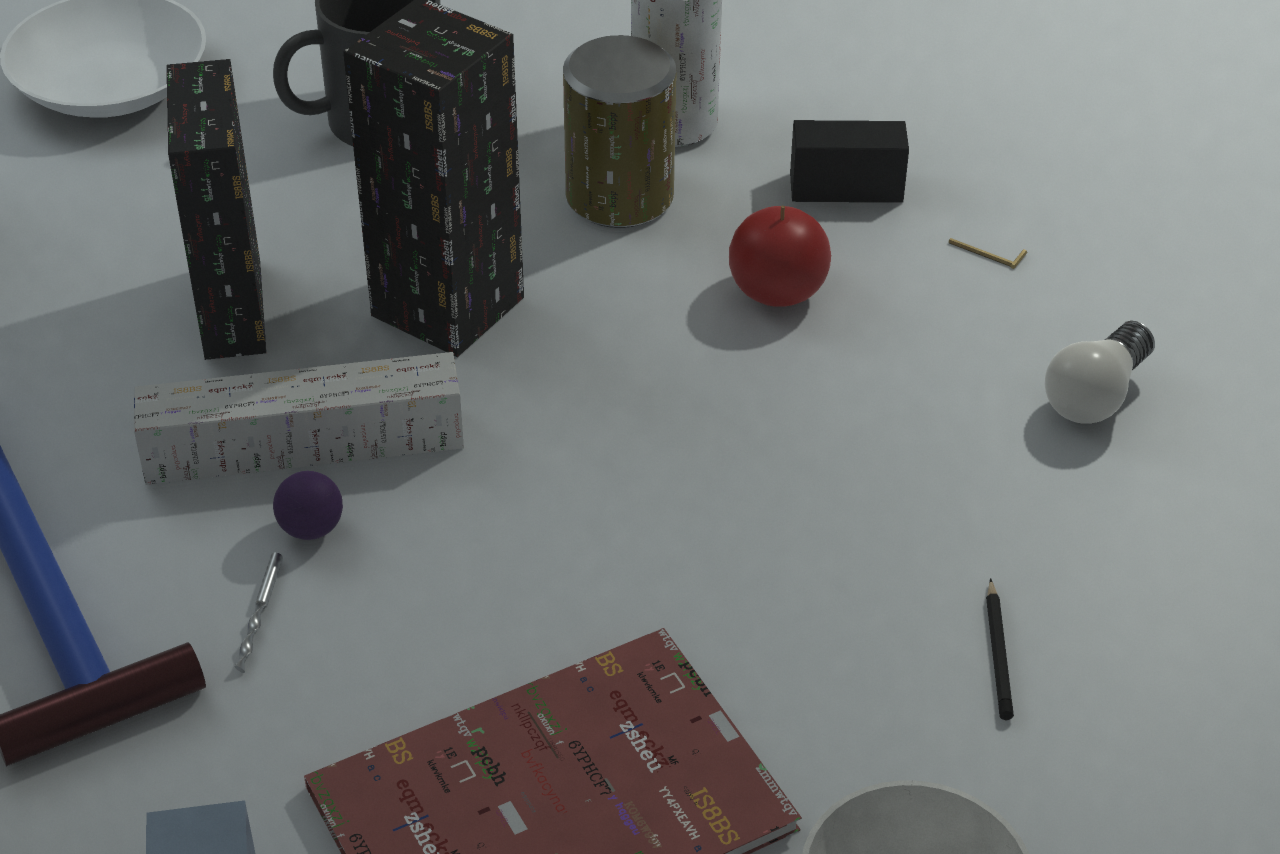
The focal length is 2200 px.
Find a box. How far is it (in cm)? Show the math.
Pixel: (215, 207)
Edge pixels: (192, 62), (236, 356)
Apparent size = sqrt((236 - 192)^2 + (356 - 62)^2) = 297 px
Real size ≈ 18.4 cm
Depth = focal length * real size / apparent size = 2200 * 18.4 / 297 = 136.3 cm
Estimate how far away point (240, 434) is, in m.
1.288
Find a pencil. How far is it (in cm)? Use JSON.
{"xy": [999, 654], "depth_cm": 120.4}
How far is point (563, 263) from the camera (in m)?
1.455
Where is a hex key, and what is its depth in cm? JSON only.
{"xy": [988, 254], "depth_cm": 145.8}
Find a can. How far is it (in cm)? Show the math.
Pixel: (619, 130)
Edge pixels: (619, 35), (619, 227)
Apparent size = 227 - 35 = 192 px
Real size ≈ 12.7 cm
Depth = focal length * real size / apparent size = 2200 * 12.7 / 192 = 145.5 cm
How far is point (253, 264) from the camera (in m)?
1.343
